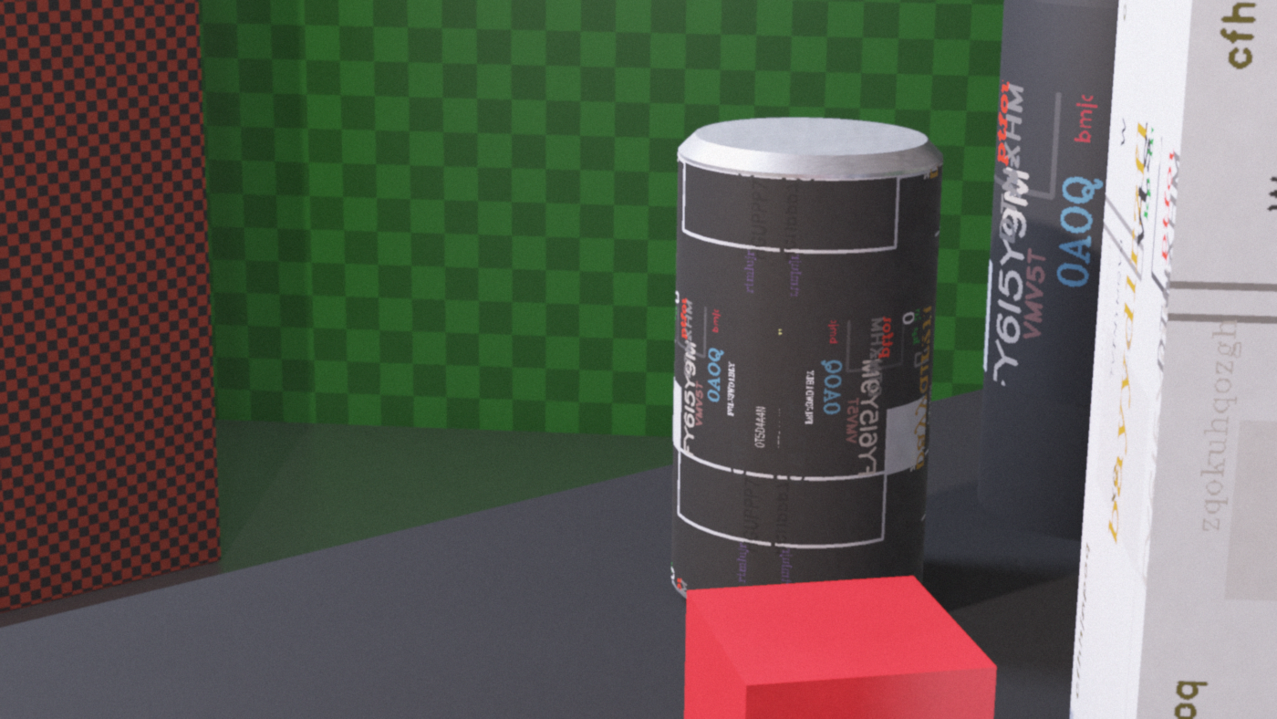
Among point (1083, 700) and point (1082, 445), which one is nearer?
point (1083, 700)

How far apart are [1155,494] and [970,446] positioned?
365 mm

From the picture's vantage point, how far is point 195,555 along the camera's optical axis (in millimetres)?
3185

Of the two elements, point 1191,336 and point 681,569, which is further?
point 681,569

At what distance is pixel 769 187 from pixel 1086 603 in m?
0.148

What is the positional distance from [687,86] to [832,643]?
3314 mm

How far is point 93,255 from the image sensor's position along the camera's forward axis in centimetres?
298.1

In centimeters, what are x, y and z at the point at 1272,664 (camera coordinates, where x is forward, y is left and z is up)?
(34.4, -10.1, -4.8)

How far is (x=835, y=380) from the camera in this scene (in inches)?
20.65

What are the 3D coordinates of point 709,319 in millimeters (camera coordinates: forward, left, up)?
(532, -17, 10)

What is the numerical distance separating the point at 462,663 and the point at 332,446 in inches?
129.29

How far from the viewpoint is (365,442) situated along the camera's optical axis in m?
3.795

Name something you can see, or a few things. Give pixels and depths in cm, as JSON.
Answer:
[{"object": "can", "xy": [803, 351], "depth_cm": 52.2}]

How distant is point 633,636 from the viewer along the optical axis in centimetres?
54.4

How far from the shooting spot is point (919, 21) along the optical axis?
3.624 meters

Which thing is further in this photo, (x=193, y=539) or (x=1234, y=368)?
(x=193, y=539)

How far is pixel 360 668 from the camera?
522 mm

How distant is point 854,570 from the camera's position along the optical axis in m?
0.539
